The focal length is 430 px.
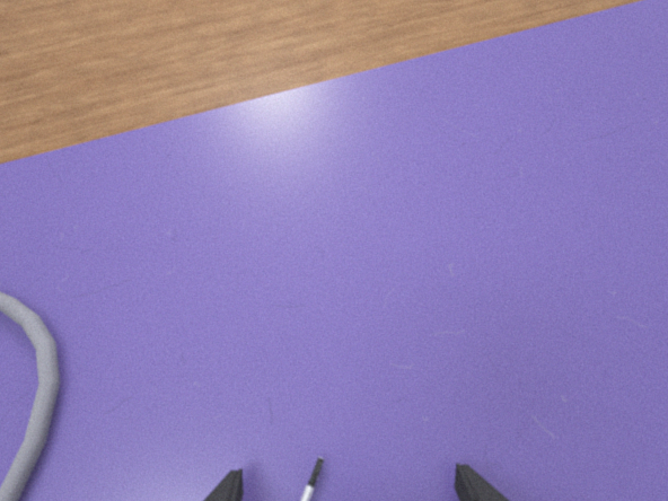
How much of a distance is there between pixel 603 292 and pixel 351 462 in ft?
0.382

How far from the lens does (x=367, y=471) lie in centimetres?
14.0

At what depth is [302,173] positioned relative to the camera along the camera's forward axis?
0.641ft

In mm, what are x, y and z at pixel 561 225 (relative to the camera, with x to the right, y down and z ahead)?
(96, -11, 183)

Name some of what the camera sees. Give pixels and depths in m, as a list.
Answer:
- bolt (308, 492): 0.134 m

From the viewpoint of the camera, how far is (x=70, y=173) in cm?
19.6

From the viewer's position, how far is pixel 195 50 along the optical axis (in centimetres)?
117.3

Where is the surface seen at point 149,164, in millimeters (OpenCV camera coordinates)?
(-84, -39, 198)

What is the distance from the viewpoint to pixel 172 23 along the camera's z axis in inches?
48.14

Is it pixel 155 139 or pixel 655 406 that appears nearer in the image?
pixel 655 406

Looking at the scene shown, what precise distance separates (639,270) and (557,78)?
4.25 inches

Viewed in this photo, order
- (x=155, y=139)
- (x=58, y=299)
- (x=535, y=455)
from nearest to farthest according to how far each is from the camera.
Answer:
1. (x=535, y=455)
2. (x=58, y=299)
3. (x=155, y=139)

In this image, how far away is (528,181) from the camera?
19.3 centimetres

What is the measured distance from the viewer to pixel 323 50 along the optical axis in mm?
1172

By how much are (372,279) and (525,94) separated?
12.8 cm

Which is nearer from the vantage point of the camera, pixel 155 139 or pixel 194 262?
pixel 194 262

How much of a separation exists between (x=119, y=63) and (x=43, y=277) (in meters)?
1.185

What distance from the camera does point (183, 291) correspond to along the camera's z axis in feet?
0.556
